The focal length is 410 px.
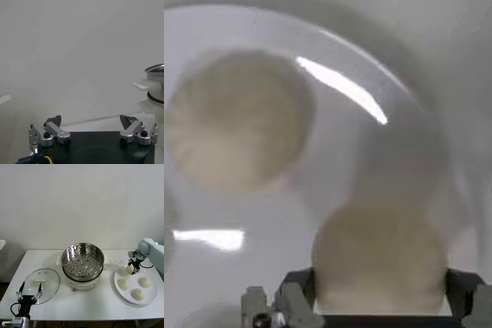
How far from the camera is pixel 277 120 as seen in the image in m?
0.253

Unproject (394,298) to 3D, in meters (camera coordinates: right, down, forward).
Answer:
(0.037, 0.075, 0.221)

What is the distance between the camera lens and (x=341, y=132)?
0.267 m

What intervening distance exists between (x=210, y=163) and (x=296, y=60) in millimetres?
82

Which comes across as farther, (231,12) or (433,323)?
(231,12)

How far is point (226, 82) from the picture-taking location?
254 millimetres

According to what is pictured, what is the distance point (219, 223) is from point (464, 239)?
162mm

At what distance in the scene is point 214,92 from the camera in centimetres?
25.0

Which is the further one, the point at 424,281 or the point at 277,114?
the point at 277,114

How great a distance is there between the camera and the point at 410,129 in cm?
26.0

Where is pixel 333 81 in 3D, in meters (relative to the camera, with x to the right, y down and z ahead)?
(0.004, -0.052, 0.260)

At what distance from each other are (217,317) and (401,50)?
0.219m

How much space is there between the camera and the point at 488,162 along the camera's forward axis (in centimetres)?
28.1

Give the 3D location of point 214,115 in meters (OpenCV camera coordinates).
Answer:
(-0.065, -0.028, 0.245)

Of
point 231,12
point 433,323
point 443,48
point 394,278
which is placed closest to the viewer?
point 433,323

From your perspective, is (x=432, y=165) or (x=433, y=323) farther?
(x=432, y=165)

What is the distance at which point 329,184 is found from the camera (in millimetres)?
271

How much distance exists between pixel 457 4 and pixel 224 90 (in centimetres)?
16.9

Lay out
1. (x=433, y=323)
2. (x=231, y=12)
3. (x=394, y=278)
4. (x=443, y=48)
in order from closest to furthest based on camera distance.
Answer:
(x=433, y=323)
(x=394, y=278)
(x=231, y=12)
(x=443, y=48)

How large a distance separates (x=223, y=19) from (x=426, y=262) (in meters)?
0.186

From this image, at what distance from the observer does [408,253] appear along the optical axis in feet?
0.741

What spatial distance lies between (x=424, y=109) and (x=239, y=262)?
156mm

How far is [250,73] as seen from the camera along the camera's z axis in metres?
0.259
